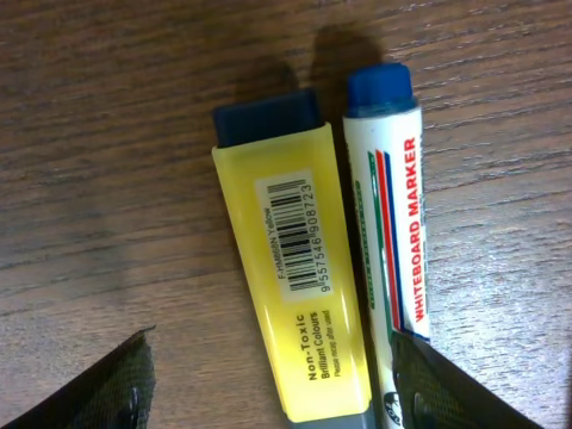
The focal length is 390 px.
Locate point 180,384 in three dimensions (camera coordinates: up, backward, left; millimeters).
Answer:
(-54, -122, 34)

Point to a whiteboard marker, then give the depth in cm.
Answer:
(393, 238), 8.6 cm

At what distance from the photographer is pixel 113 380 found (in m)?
0.071

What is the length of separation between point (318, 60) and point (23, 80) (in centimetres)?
6.9

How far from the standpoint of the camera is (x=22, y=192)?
0.098 metres

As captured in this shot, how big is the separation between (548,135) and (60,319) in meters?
0.141

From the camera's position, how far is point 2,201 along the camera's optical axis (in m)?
0.099

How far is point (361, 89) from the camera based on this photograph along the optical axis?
3.04 inches

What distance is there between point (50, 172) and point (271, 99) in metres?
0.060

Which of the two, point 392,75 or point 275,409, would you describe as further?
point 275,409

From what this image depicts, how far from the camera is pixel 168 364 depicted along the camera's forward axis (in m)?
0.119

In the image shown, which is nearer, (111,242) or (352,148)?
(352,148)

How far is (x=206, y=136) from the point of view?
0.304ft

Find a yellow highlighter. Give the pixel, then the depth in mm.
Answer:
(286, 274), 89 mm

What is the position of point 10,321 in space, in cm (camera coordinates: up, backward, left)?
(-3.2, -11.3, 8.2)

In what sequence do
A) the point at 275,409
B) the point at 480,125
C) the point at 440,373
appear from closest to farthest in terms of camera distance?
the point at 440,373 → the point at 480,125 → the point at 275,409

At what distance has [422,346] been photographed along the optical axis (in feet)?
0.277

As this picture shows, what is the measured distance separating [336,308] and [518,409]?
0.083 meters

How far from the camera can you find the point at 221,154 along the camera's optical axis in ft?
0.263
